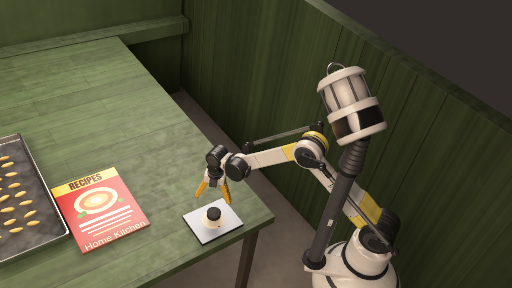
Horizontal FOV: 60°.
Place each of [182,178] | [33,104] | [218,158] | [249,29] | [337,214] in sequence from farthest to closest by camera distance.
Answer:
[249,29] > [33,104] > [182,178] > [218,158] > [337,214]

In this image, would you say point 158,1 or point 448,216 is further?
point 158,1

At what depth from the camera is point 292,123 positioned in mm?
2804

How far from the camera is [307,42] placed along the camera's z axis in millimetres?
2447

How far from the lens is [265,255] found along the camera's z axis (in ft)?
9.149

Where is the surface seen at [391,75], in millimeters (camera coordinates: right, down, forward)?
(633, -320, 2052)

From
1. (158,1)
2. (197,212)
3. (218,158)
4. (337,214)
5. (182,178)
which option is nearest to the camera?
(337,214)

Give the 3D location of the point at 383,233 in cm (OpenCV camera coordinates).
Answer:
(41.8, 29.4, 144.2)

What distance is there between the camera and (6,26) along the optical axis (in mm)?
2736

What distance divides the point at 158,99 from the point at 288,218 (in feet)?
3.918

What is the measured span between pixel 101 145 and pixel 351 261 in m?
1.406

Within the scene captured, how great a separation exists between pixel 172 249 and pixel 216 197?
1.158ft

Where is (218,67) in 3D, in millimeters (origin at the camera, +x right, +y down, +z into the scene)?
(-285, -582, 3345)

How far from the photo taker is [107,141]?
230.9 cm

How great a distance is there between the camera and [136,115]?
2493 mm

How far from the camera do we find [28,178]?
6.724ft

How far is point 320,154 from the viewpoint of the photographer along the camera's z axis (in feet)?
4.675

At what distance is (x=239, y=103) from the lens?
3262 millimetres

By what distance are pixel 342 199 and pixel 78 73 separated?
202.4cm

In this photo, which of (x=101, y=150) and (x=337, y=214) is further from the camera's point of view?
(x=101, y=150)

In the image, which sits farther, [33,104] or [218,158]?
[33,104]

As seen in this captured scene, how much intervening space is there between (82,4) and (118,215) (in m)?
1.683

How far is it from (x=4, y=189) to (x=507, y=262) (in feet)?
7.317
